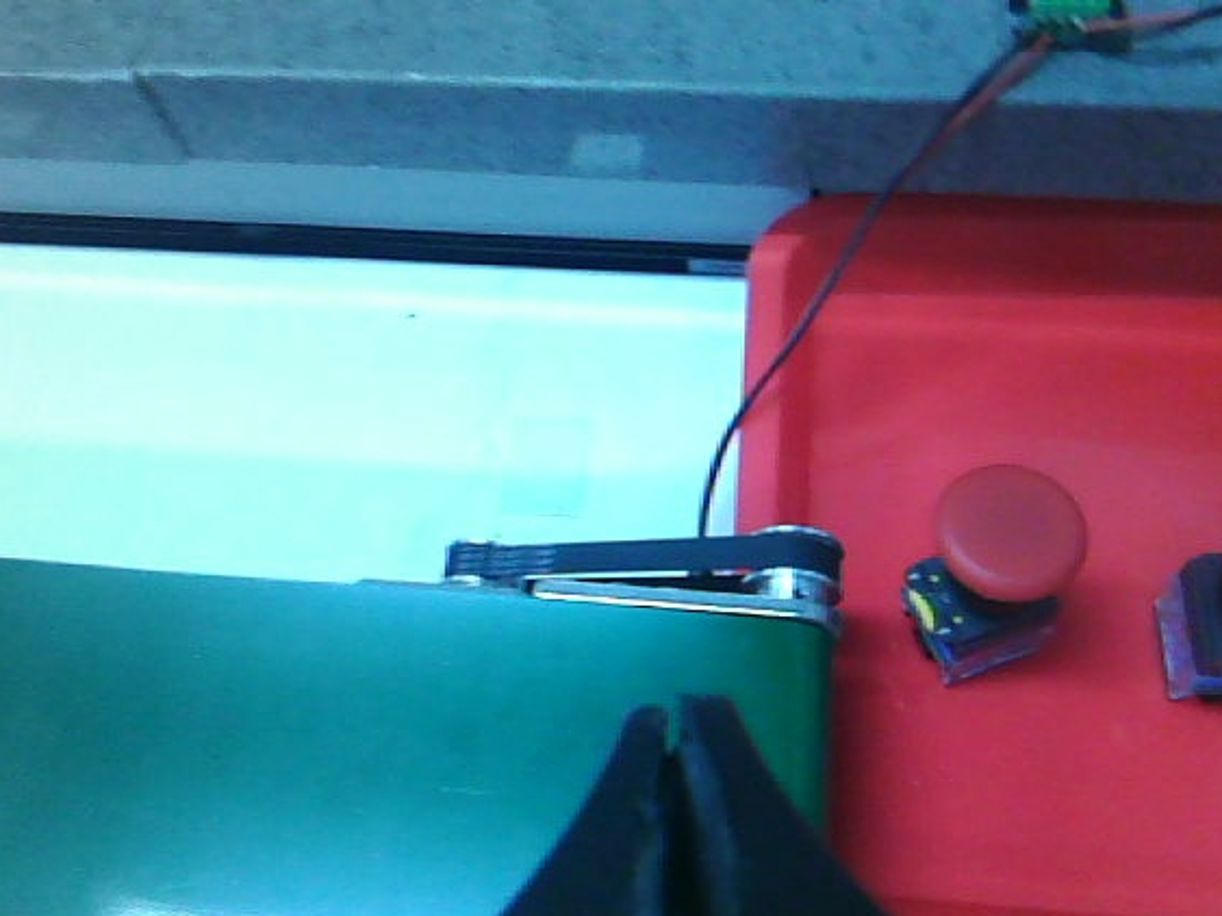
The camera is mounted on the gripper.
Measured across, the red button @ 1010,530 comes to 36 mm.
The distance from the camera to the red tray is 302 mm.
